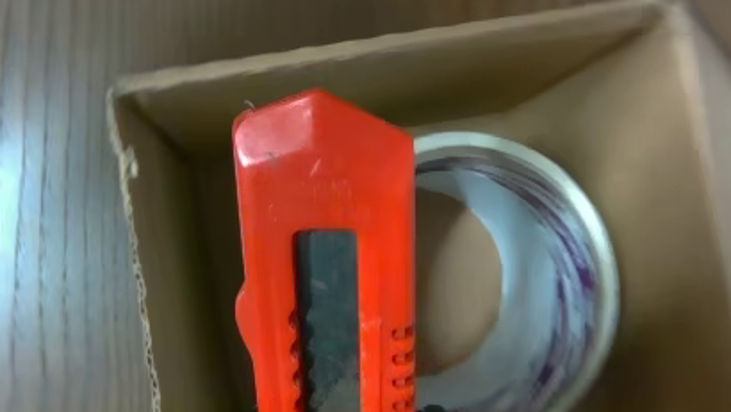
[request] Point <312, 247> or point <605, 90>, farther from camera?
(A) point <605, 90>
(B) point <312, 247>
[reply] (A)
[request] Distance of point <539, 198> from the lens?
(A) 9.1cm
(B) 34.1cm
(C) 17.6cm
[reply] (C)
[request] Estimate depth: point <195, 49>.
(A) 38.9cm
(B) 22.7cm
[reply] (B)
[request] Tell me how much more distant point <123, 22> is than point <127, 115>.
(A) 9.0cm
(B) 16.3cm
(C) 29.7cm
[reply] (A)
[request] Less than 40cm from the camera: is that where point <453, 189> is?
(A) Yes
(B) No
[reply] (A)
